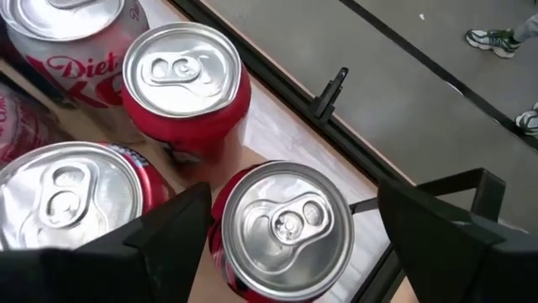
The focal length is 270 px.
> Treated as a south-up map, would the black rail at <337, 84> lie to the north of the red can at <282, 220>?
no
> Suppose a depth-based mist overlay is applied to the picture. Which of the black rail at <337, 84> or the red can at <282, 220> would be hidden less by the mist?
the red can
